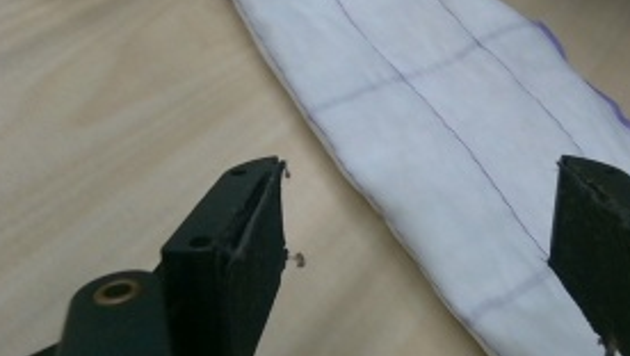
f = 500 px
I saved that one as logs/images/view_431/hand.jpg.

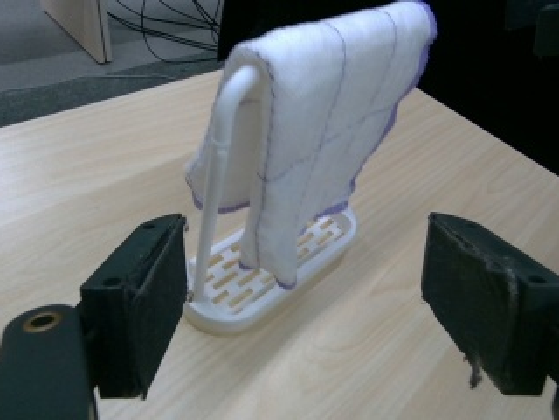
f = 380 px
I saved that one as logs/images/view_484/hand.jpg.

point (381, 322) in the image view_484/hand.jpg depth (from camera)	30.0 cm
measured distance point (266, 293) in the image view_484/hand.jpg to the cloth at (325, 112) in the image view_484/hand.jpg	14.3 cm
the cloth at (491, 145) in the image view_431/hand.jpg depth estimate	19.5 cm
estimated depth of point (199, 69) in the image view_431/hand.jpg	20.3 cm
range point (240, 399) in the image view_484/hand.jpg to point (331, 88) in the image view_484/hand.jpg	19.6 cm
